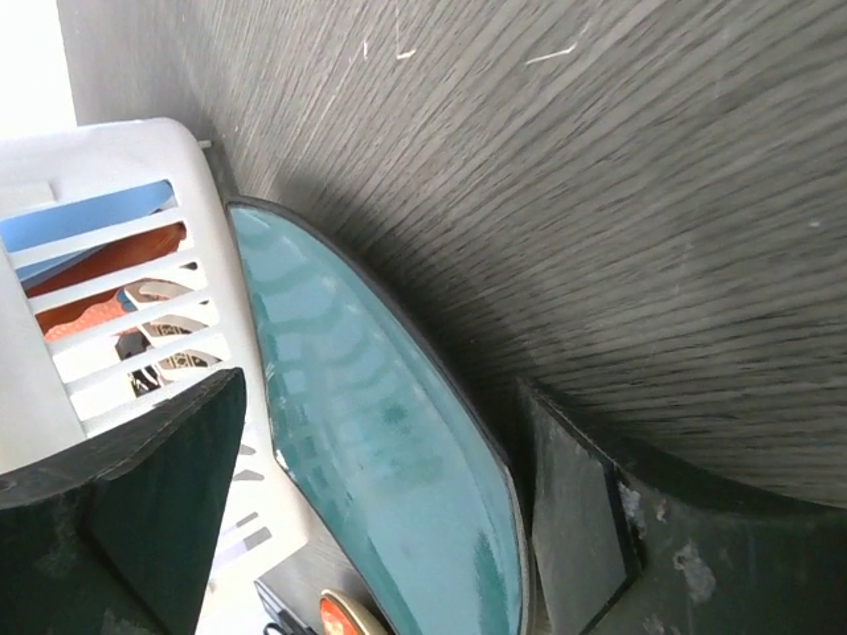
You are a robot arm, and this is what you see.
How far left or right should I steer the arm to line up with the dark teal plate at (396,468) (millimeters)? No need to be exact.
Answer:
7 right
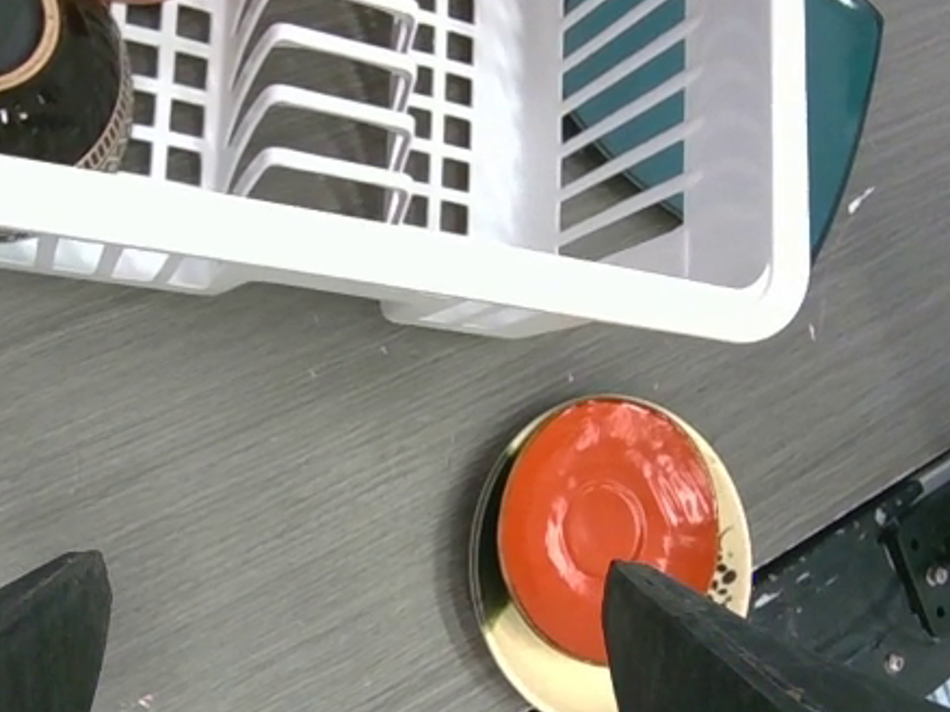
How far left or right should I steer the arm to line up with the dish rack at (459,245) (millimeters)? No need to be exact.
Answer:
28 right
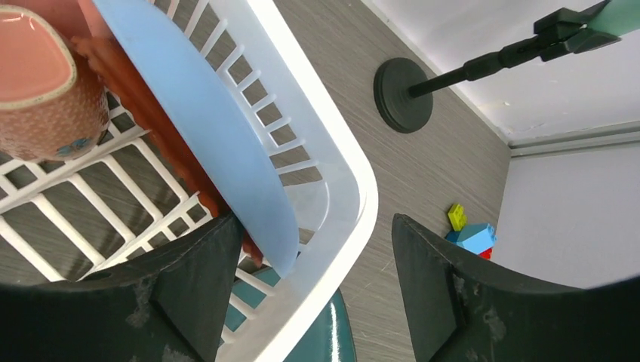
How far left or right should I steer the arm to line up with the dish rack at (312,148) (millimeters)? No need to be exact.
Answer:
5 left
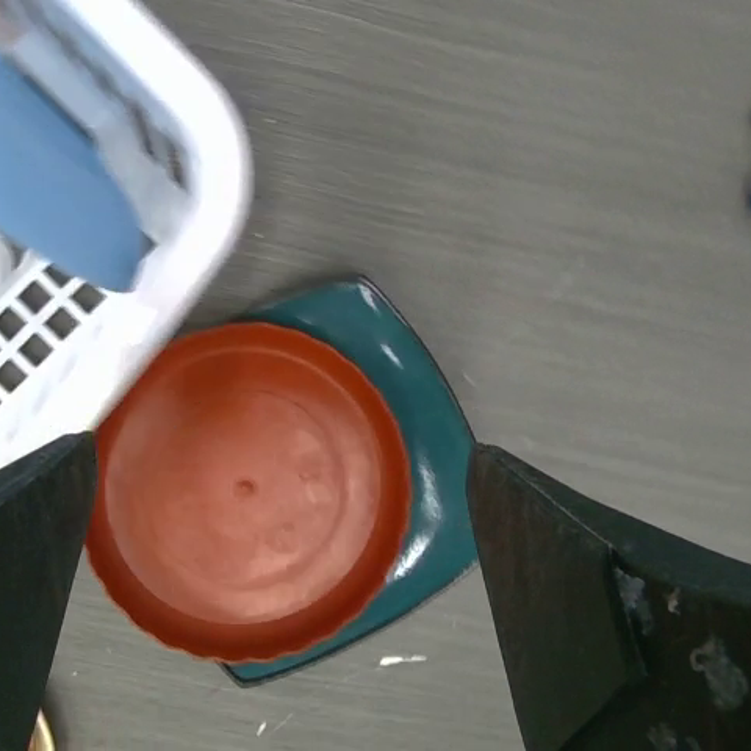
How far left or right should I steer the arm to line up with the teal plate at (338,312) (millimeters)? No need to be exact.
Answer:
28 right
